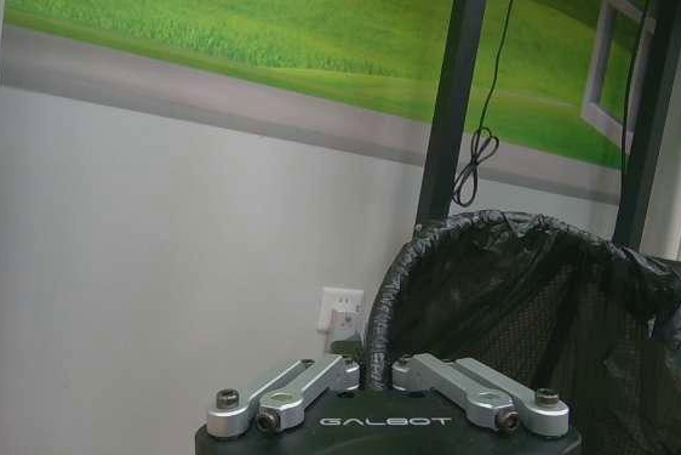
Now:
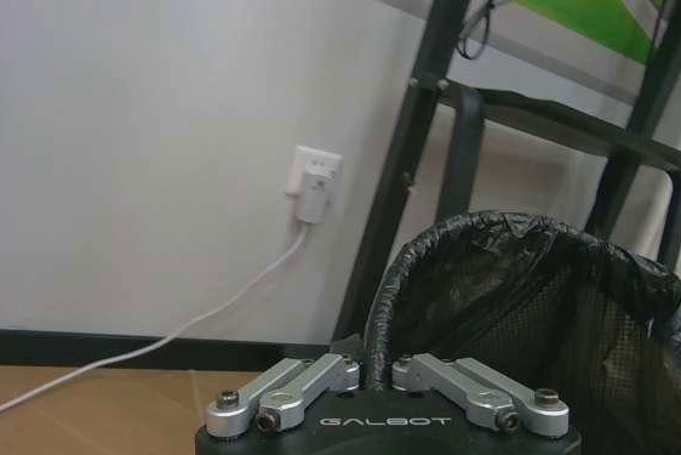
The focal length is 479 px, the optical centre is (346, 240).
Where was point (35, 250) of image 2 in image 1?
[102, 411]
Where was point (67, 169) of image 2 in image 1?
[128, 336]
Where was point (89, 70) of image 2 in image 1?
[145, 253]
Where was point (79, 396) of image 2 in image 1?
out of view
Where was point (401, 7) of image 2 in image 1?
[400, 160]
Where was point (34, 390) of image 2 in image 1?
out of view
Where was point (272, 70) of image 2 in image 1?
[296, 229]
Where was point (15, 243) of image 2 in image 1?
[84, 407]
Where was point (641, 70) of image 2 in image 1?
[618, 174]
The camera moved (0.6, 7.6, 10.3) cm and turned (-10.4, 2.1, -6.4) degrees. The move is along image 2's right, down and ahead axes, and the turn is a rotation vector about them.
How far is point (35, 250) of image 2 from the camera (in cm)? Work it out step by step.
Match in image 1: (102, 411)
Lens distortion: small
Corrected for the turn = (102, 411) rotated by (10.4, -2.1, 6.4) degrees = (78, 292)
Disparity in x = 78 − 35 = 43 px
Pixels from centre = 78 − 346 = -268 px
Depth = (focal length × move right − pixels from centre × move ahead) ÷ disparity = (479 × 0.6 − (-268) × 10.3) ÷ 43 = (287.4 − (-2760.4)) ÷ 43 = 3047.8 ÷ 43 = 70.9 cm
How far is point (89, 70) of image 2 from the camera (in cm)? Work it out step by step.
Match in image 1: (145, 253)
Lens distortion: small
Corrected for the turn = (145, 253) rotated by (10.4, -2.1, 6.4) degrees = (125, 141)
Disparity in y = 141 − 70 = 71 px
Pixels from centre = 141 − 240 = -99 px
Depth = (focal length × move down − pixels from centre × move ahead) ÷ disparity = (479 × 7.6 − (-99) × 10.3) ÷ 71 = (3640.4 − (-1019.7)) ÷ 71 = 4660.1 ÷ 71 = 65.6 cm
